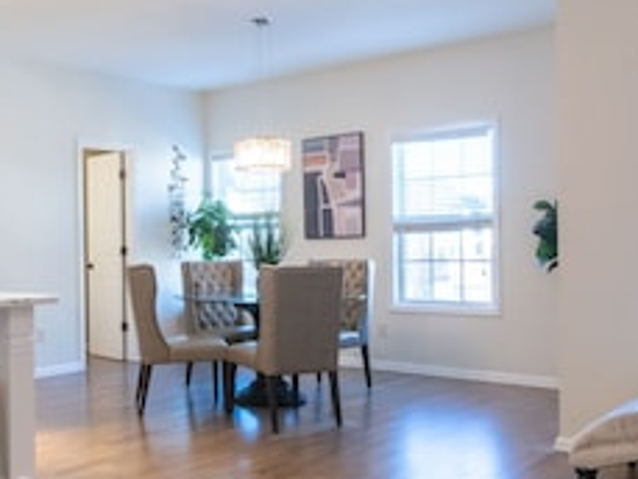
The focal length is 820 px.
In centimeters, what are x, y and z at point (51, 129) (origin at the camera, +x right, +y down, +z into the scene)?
(-229, -93, 671)

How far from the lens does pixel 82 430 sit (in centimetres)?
465

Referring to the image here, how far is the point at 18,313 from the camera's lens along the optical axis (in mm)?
3081

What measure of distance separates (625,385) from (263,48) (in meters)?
3.80

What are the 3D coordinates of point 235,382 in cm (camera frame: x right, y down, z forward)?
(-66, 109, 616)

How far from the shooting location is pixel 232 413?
5.27m

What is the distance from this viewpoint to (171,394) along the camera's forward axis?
594 cm

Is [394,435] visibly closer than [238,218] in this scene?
Yes

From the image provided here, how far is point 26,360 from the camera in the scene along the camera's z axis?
3.08 metres

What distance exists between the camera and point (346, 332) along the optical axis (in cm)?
604

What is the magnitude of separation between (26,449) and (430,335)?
4488 mm

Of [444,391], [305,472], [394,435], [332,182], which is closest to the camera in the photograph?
[305,472]

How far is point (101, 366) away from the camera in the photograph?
23.8 feet

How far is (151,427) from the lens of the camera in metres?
4.79

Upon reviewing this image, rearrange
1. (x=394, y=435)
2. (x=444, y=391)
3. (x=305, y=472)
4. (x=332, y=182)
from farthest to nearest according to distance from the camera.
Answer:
(x=332, y=182)
(x=444, y=391)
(x=394, y=435)
(x=305, y=472)

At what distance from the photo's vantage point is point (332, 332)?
505 centimetres

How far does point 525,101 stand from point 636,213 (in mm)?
2504

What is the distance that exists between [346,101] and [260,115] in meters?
0.96

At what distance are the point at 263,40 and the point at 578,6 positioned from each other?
2.66 m

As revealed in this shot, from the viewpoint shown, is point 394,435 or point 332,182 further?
point 332,182

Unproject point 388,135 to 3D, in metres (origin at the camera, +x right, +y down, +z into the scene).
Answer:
(0.54, -0.88, 7.20)

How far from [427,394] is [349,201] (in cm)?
203

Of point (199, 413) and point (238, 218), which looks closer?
point (199, 413)
